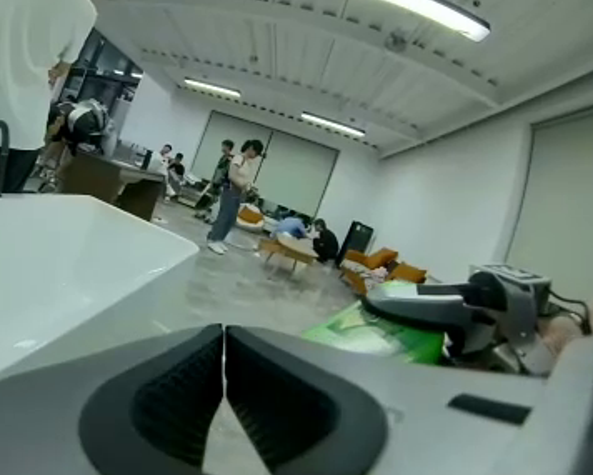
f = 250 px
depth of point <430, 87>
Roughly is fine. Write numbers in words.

Two hundred ninety-seven centimetres.

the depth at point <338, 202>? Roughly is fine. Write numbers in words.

Five hundred forty-five centimetres.

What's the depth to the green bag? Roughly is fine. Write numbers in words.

Twenty-one centimetres.

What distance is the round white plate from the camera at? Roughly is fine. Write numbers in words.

Can't see any round white plate.

